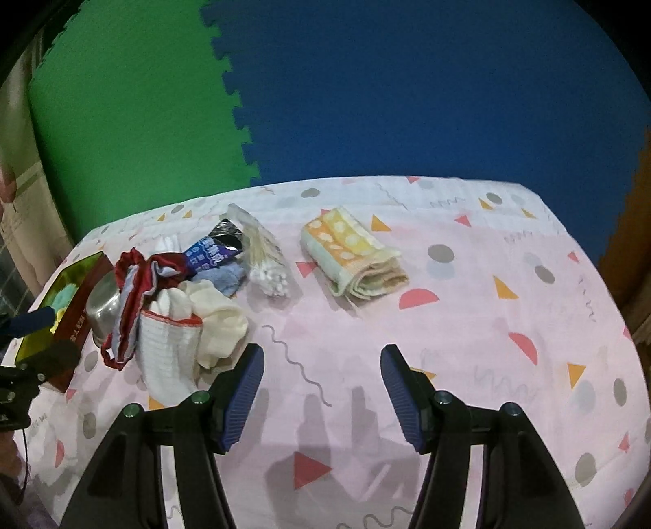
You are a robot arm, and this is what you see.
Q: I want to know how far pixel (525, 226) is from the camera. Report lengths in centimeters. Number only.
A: 27.6
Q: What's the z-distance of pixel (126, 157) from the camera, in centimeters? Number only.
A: 40.4
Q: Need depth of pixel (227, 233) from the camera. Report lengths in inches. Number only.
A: 9.5
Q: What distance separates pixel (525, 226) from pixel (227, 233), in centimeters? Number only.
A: 40.6
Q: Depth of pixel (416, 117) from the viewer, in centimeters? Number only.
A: 32.6
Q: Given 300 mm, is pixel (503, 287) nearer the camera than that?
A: yes
